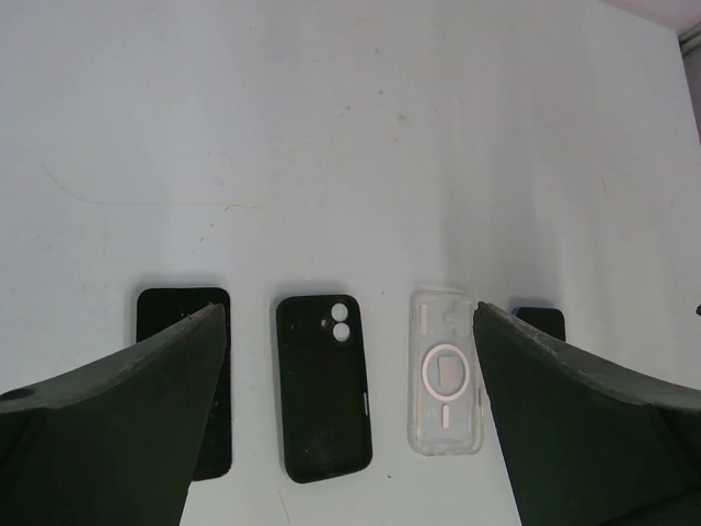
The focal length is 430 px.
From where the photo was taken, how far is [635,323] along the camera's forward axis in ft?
1.760

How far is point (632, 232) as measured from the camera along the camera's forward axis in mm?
571

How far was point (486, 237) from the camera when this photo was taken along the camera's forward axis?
1.552 ft

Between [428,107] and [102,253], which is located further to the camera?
[428,107]

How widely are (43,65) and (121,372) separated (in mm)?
362

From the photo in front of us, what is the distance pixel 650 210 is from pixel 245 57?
571 mm

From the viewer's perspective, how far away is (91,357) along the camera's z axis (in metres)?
0.308

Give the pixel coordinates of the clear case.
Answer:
(446, 374)

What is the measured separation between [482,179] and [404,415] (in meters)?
0.275

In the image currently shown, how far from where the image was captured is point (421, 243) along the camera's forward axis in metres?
0.438

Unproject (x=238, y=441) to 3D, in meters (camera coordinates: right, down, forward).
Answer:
(-0.088, 0.140, 0.333)

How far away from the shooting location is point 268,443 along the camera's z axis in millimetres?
341

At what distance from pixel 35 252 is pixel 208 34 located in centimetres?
24.2

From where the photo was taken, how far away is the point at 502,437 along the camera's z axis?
12.3 centimetres

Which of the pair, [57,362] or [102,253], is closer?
[57,362]

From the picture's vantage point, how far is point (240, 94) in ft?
1.297

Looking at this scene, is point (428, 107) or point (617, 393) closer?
point (617, 393)

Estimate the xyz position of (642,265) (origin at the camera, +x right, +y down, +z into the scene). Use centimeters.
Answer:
(39.3, 0.4, 56.5)

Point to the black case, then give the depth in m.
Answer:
[323, 388], 0.362 m
